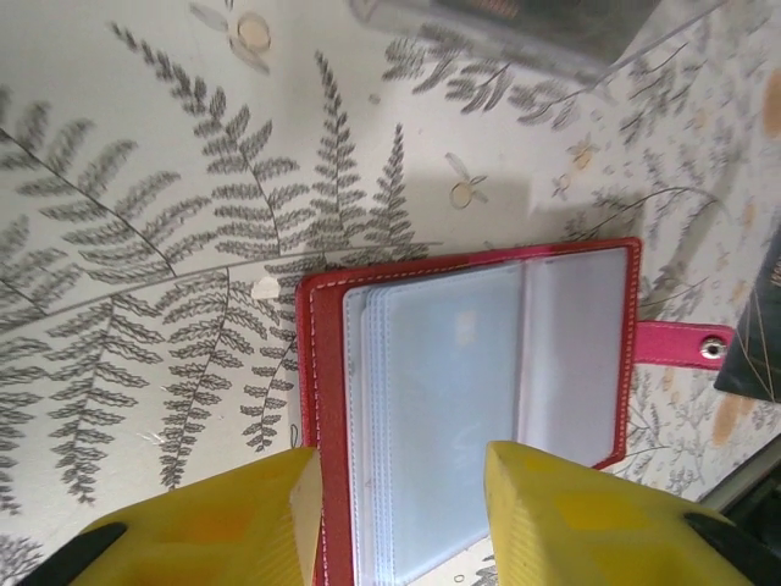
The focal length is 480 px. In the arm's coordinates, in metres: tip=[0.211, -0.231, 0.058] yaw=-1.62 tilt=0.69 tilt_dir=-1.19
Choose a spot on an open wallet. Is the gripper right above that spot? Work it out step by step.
Open wallet: pixel (315, 366)
Spot straight below the gripper: (315, 407)
Offset right in the picture ~ 0.000 m
Offset up in the picture ~ 0.011 m
Picture right, in the arm's axes = (cos(yaw), sin(yaw)) = (cos(-1.62), sin(-1.62)) = (-0.049, -0.999)
Picture up, in the arm's axes = (-sin(yaw), cos(yaw)) = (0.999, -0.049)
Move = offset right * picture right + offset up * picture up = 0.000 * (-0.049, -0.999) + 0.011 * (0.999, -0.049) = (0.011, -0.001) m
Target = tip + move = (0.211, -0.231) + (0.011, -0.001) = (0.222, -0.232) m
Distance to move = sqrt(0.011**2 + (-0.001)**2) = 0.011 m
Lined up (within 0.02 m)? 0.011 < 0.02, so yes
